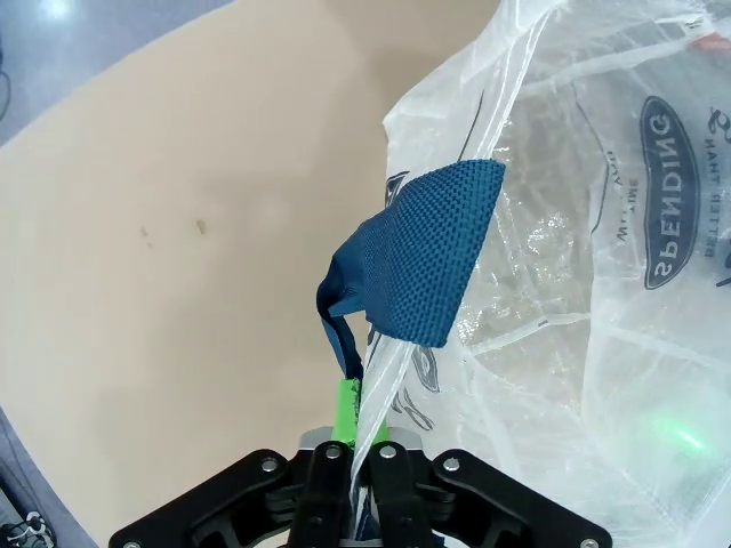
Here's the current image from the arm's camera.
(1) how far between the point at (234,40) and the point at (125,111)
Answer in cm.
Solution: Straight line: 12.3 cm.
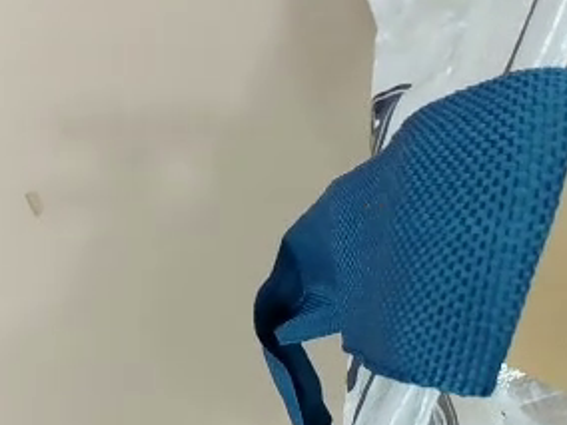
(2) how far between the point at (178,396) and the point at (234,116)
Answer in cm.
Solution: Straight line: 15.0 cm.
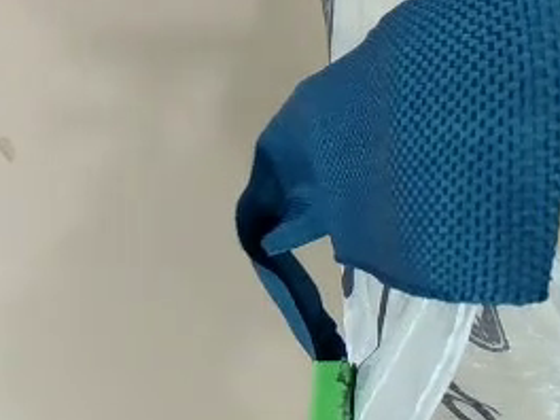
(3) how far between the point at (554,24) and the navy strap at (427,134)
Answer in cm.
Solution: Straight line: 2.0 cm.
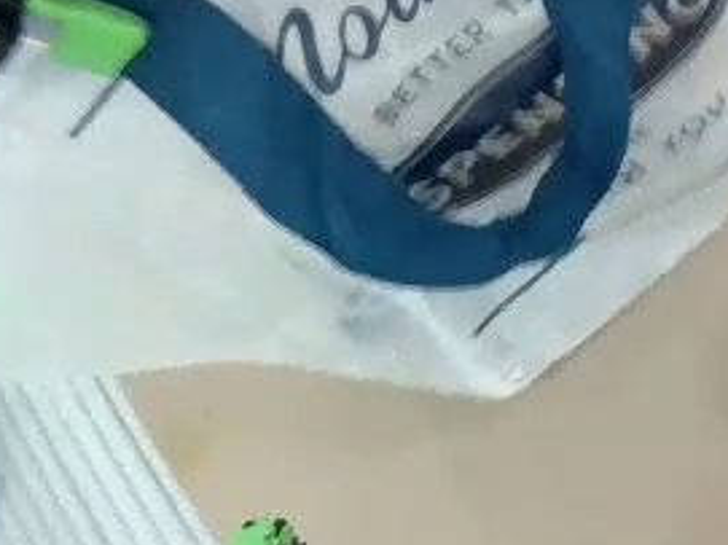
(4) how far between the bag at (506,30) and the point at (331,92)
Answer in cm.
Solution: Straight line: 5.5 cm.
